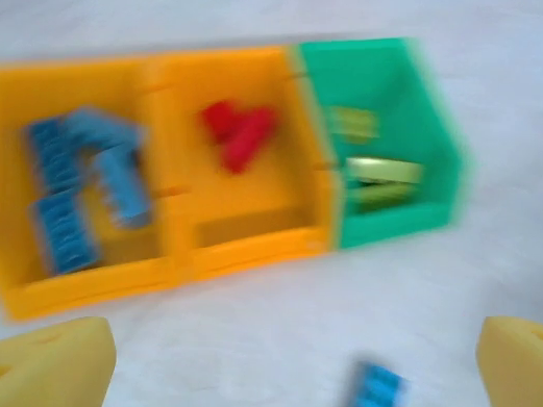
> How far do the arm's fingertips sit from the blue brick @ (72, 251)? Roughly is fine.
27 centimetres
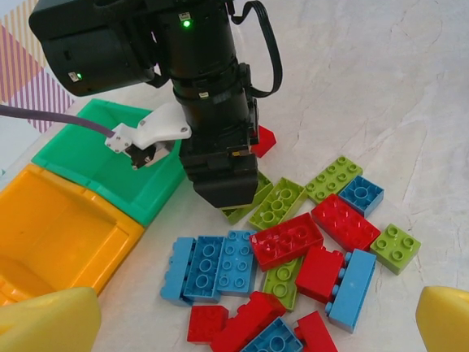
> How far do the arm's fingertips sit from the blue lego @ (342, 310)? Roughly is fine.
19 centimetres
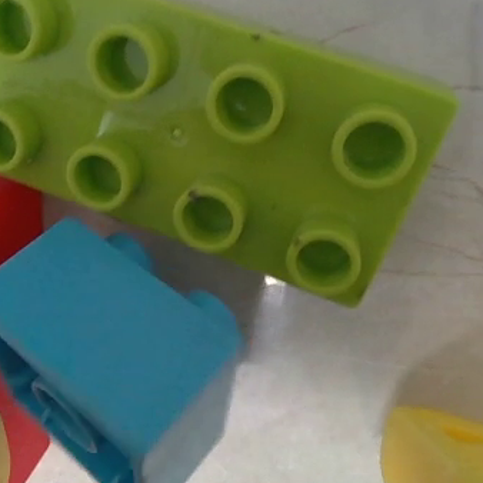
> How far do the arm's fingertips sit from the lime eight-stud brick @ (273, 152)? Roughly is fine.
5 centimetres
